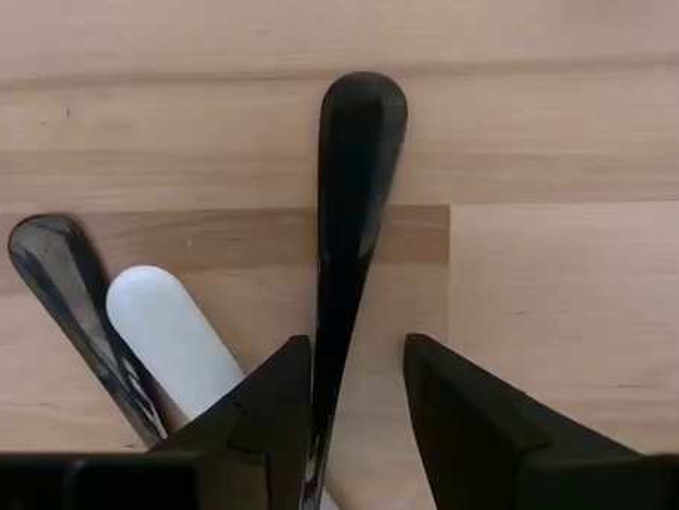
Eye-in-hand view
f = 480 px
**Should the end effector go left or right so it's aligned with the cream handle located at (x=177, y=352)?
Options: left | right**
left

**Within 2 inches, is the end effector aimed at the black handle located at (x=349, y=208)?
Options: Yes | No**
Yes

